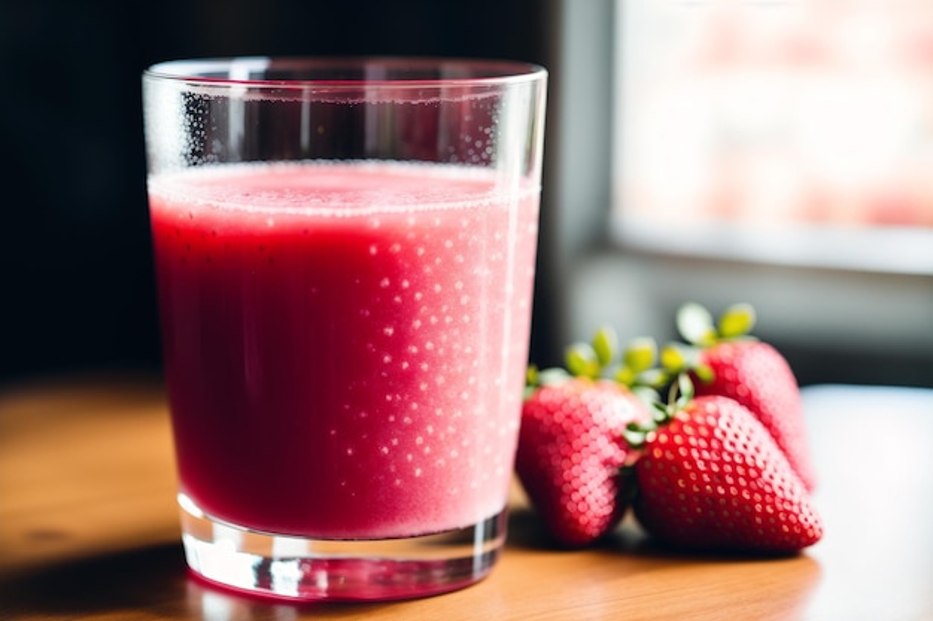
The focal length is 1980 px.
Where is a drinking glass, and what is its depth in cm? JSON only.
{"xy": [345, 313], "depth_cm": 37.1}
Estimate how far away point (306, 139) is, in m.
0.398
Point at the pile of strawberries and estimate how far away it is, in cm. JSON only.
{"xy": [671, 441], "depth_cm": 40.4}
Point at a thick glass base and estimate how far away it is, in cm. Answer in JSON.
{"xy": [337, 560], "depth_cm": 38.3}
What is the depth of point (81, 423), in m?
0.519
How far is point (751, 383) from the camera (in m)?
0.424
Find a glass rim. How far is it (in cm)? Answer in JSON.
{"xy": [364, 69], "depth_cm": 43.4}
